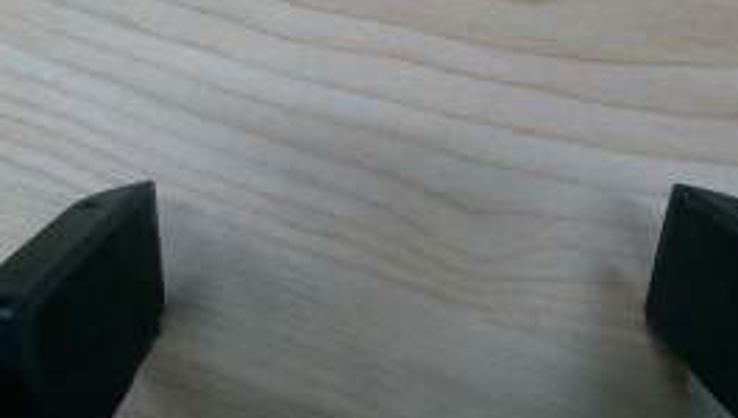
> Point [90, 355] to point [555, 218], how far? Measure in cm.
~8.0 centimeters.
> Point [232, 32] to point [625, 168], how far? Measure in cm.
~8.5 centimeters.
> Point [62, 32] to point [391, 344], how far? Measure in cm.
~9.6 centimeters.
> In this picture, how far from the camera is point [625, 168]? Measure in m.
~0.117 meters.
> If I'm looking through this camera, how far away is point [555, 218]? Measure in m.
~0.112 meters.
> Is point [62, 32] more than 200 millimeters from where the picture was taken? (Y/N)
N.
